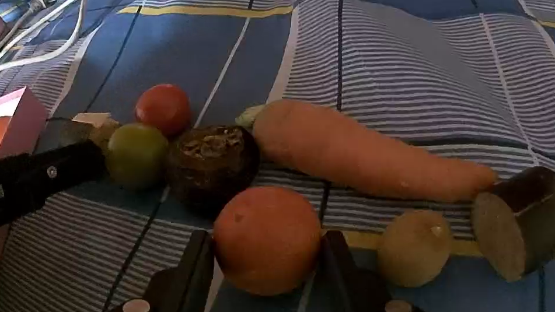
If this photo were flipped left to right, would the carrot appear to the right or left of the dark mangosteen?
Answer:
left
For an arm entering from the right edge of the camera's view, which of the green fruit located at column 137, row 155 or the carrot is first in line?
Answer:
the carrot
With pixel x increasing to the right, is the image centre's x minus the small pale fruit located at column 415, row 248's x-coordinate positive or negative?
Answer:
negative
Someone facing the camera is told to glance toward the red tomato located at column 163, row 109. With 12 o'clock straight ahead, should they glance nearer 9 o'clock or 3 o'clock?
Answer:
3 o'clock
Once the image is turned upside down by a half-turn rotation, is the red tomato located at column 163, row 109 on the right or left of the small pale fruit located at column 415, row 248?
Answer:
right
